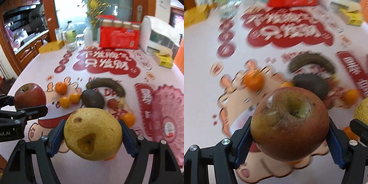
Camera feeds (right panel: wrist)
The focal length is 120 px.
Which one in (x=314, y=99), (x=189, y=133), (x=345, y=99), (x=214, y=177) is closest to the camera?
(x=314, y=99)

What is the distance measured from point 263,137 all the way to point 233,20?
45.4 cm

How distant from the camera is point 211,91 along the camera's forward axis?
24.9 centimetres

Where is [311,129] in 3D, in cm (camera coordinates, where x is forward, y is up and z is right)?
(7.7, -2.6, 2.4)

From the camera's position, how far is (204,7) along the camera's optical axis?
0.351 m

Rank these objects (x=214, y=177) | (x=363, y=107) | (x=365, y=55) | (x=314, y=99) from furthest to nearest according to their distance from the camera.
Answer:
(x=365, y=55)
(x=214, y=177)
(x=363, y=107)
(x=314, y=99)

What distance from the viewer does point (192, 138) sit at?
0.198 metres

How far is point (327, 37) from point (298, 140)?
41.9cm

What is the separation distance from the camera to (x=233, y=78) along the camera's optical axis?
10.53 inches

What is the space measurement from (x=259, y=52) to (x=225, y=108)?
6.75 inches

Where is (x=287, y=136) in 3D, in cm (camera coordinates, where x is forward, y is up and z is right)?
(7.5, -2.9, 0.7)

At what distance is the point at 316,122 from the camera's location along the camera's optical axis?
80 millimetres

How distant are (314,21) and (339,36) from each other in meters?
0.124

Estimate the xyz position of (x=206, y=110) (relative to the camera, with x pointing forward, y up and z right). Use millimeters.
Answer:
(228, -41, -155)

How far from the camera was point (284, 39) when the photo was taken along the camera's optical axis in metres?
0.341

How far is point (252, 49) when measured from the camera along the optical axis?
0.313m

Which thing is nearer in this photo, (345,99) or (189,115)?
(189,115)

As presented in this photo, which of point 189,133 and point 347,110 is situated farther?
point 347,110

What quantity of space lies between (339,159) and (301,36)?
1.237ft

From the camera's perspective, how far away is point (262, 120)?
0.081 metres

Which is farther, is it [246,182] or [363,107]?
[246,182]

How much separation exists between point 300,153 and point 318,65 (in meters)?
0.272

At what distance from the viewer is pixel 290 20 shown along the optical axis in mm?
400
